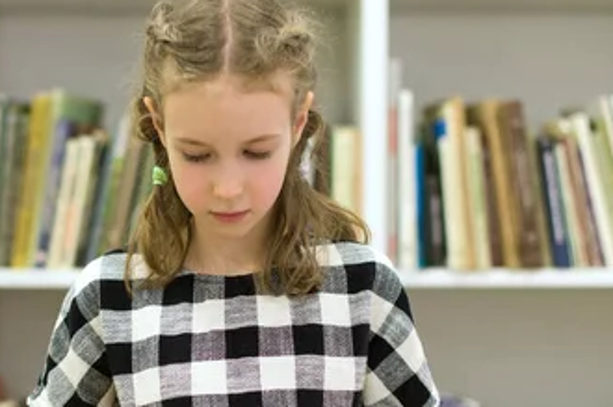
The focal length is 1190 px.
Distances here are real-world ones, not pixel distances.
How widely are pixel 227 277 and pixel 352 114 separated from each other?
0.91 metres

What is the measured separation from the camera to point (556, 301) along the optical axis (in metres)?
2.15

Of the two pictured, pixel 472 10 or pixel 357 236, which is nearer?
pixel 357 236

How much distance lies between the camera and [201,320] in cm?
107

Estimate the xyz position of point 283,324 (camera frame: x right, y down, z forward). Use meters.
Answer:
(-0.02, 0.11, 1.08)

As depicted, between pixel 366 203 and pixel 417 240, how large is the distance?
0.10m

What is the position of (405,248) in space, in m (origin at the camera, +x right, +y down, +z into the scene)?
(0.15, 0.07, 1.81)

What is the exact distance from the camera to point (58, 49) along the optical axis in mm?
2089

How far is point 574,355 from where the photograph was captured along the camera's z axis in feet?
7.04

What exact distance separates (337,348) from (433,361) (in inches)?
42.2

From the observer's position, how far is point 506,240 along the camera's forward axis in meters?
1.84

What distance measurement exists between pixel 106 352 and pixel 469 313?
1165 millimetres

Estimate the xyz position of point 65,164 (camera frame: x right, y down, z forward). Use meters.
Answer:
(-0.37, -0.06, 1.81)

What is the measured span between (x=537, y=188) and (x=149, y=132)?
3.04 ft

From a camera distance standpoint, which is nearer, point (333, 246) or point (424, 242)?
point (333, 246)

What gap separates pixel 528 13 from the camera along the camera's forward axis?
84.5 inches

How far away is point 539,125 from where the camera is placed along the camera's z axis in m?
2.12

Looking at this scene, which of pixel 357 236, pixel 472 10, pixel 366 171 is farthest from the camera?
pixel 472 10

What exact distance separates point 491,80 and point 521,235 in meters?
0.41

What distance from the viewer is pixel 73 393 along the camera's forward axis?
1.08 metres

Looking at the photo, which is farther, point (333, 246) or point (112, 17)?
point (112, 17)

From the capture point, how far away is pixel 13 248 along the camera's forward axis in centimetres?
181

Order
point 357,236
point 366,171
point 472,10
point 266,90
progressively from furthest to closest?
point 472,10 > point 366,171 > point 357,236 > point 266,90
